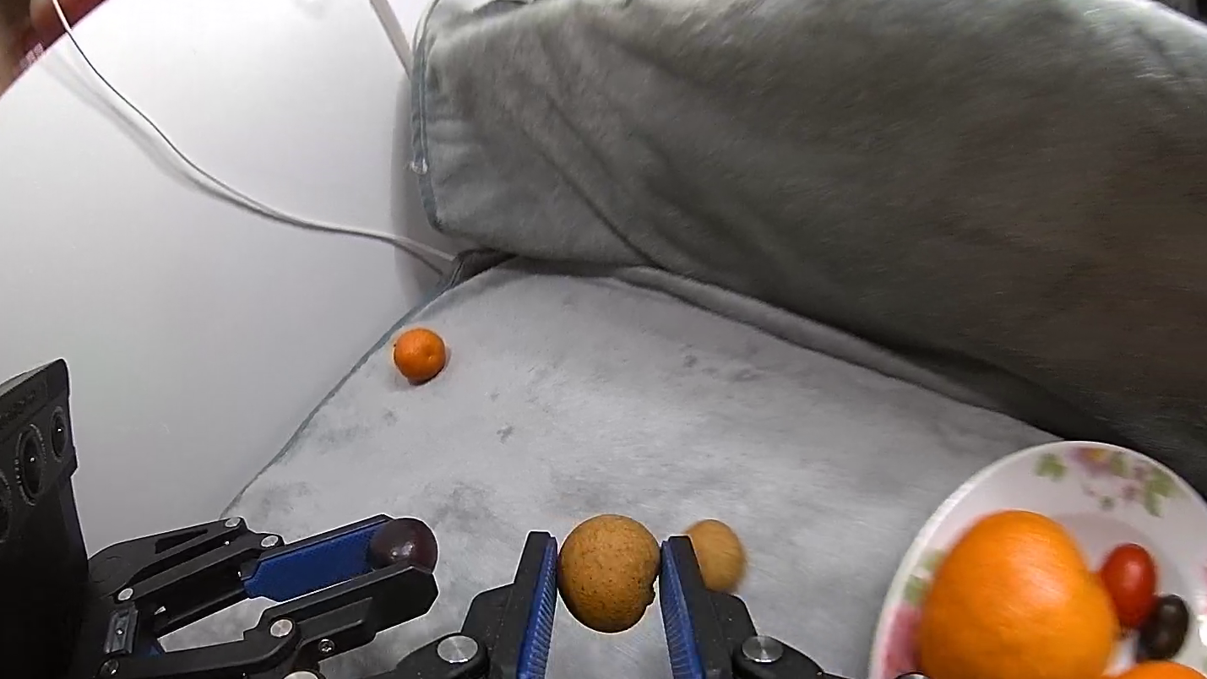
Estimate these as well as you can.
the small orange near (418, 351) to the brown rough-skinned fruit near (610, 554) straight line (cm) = 27
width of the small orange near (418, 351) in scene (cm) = 4
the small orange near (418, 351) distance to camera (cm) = 34
